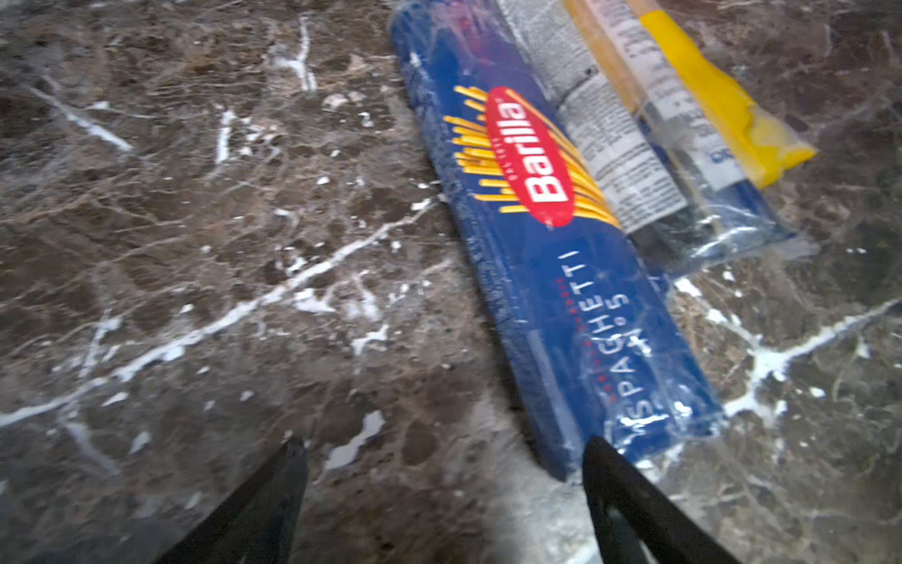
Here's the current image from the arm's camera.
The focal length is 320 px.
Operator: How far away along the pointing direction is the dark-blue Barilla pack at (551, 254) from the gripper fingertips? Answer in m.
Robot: Estimated 0.072 metres.
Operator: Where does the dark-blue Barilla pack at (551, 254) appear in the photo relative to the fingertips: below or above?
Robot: The dark-blue Barilla pack at (551, 254) appears above the fingertips in the photo.
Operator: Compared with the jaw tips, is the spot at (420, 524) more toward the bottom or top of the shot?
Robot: The spot at (420, 524) is nearer the bottom of the shot than the jaw tips.
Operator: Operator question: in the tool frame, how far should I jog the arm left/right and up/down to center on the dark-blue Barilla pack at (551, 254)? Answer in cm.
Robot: Move the gripper 5.2 centimetres to the right and 3.0 centimetres up.
